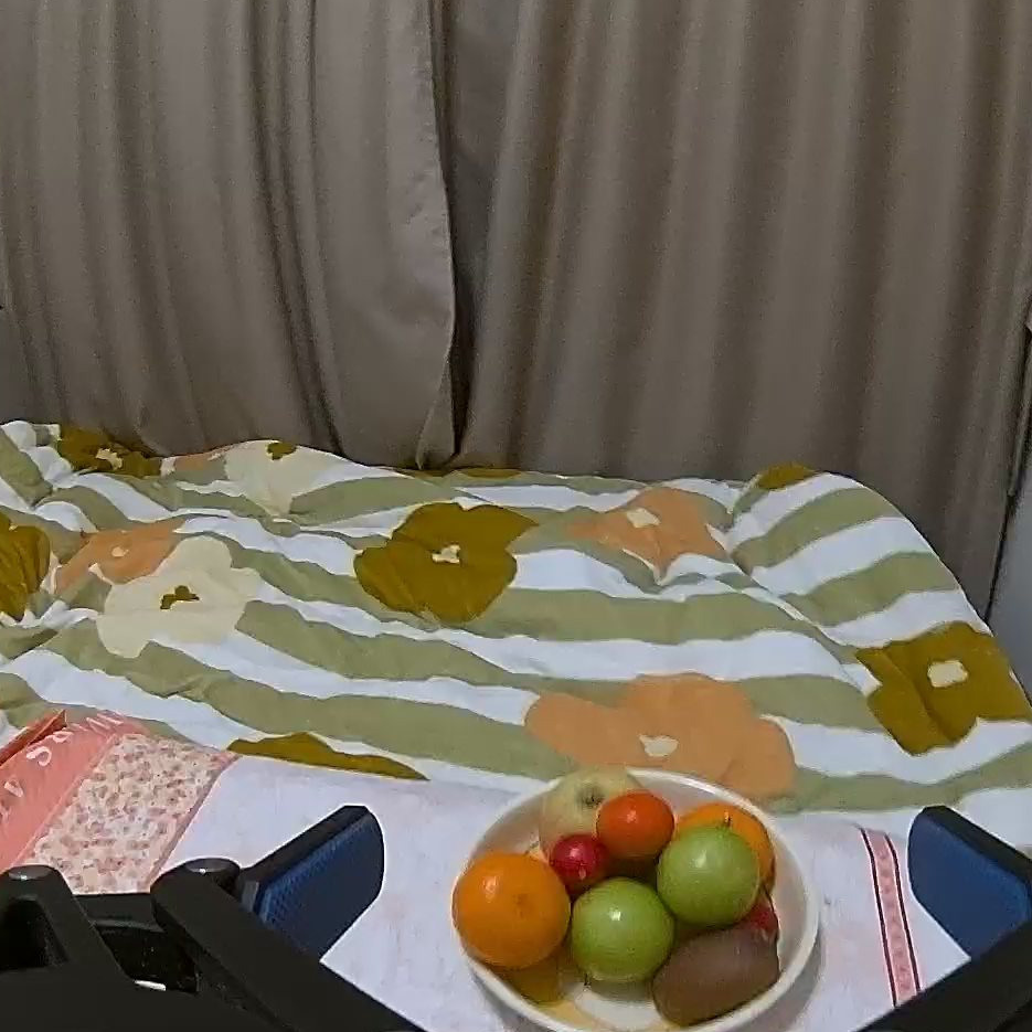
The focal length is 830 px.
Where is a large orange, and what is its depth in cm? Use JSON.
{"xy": [513, 908], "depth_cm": 37.7}
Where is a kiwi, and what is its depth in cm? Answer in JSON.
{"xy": [710, 974], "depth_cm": 37.8}
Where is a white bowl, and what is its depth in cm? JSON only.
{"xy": [574, 1009], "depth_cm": 39.5}
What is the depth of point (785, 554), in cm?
123.3
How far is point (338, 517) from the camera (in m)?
1.291
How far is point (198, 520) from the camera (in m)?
1.221
